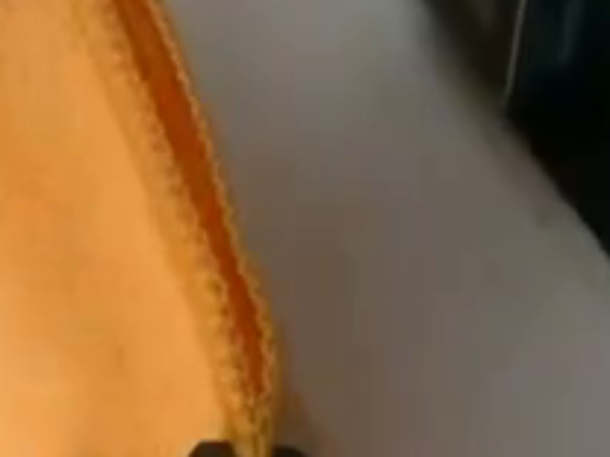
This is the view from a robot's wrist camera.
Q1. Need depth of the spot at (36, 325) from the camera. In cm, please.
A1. 13.7 centimetres

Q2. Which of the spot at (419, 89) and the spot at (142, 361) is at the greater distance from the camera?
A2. the spot at (419, 89)

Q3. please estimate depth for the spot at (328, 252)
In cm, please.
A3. 20.6 centimetres

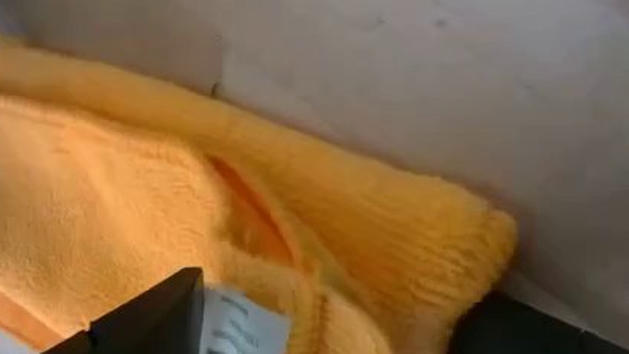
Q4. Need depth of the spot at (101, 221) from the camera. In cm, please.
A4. 13.9 centimetres

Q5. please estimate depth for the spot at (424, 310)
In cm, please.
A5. 9.5 centimetres

